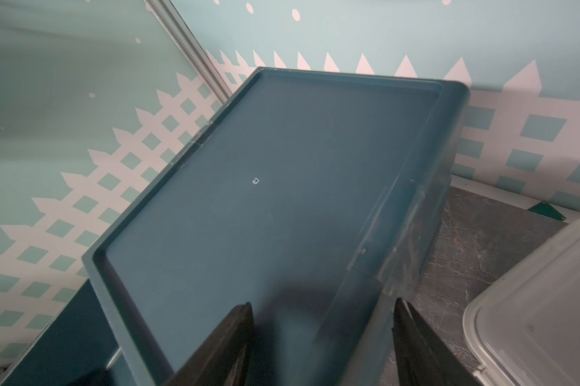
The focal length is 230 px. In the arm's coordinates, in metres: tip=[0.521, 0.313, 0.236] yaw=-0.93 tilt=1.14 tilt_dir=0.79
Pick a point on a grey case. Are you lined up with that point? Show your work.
Grey case: at (561, 314)
Going straight down, the gripper lands at: (320, 323)
Gap right in the picture ~ 0.125 m
Gap up in the picture ~ 0.013 m
Picture right, in the arm's axes = (cos(yaw), sin(yaw)) = (cos(-0.93), sin(-0.93)) = (0.598, -0.802)
Picture up, in the arm's axes = (-sin(yaw), cos(yaw)) = (0.802, 0.598)
Move = gap right * picture right + gap up * picture up = 0.125 * (0.598, -0.802) + 0.013 * (0.802, 0.598) = (0.085, -0.092) m
Target = tip + move = (0.521, 0.313) + (0.085, -0.092) = (0.606, 0.221) m
Length of the move = sqrt(0.085**2 + (-0.092)**2) = 0.125 m
Lined up (within 0.02 m)? 0.125 >= 0.02, so no
